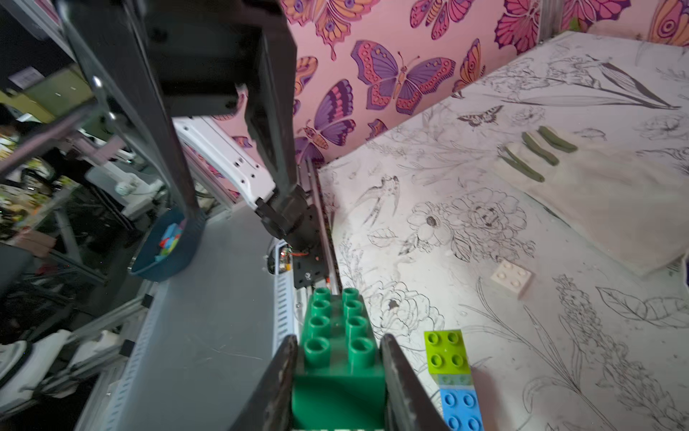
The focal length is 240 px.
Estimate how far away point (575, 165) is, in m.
0.363
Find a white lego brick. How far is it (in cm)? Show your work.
Position in the image: (510, 276)
Opposite edges: (505, 287), (518, 265)
Span in pixels = sqrt((518 - 505)^2 + (287 - 265)^2) = 26 px
Real span ≈ 3.3 cm
Depth = focal length * real span / span in pixels = 240 * 3.3 / 26 = 30.5 cm
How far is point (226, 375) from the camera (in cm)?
40.9
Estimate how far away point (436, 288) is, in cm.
35.3
